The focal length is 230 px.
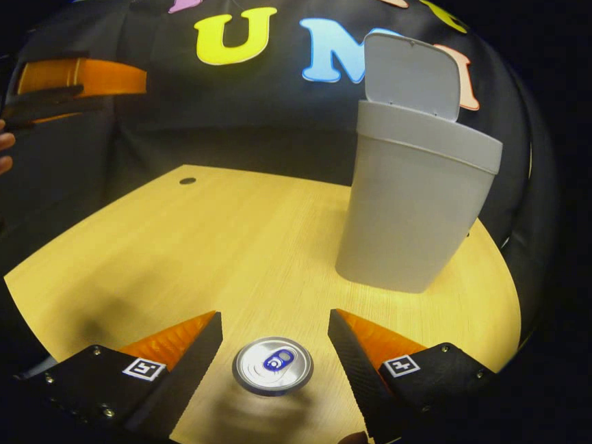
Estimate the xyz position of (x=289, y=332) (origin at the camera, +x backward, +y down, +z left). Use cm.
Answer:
(-25.5, 16.7, 0.6)

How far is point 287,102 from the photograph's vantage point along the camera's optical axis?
1.831ft

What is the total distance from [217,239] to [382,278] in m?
0.309

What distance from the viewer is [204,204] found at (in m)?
0.497

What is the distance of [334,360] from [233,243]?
0.290m

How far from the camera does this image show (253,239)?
40.9 centimetres

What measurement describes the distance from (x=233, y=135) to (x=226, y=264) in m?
0.507

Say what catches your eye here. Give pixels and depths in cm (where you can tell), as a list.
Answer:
- wooden table (185, 243): 38.0 cm
- pop can (273, 366)
- grey bin (415, 196): 23.6 cm

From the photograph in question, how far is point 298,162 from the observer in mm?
671

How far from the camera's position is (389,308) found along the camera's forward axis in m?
0.297

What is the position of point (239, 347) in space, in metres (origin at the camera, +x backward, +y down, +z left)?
(-0.226, 0.182, 0.068)

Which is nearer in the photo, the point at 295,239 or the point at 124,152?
the point at 295,239

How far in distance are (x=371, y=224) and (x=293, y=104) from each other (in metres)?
0.498

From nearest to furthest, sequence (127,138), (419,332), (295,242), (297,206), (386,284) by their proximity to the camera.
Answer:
(419,332) < (386,284) < (295,242) < (297,206) < (127,138)

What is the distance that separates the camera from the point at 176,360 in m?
0.072

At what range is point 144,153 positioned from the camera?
67.9 centimetres

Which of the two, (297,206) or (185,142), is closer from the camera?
(297,206)

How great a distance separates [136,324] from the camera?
0.218 m
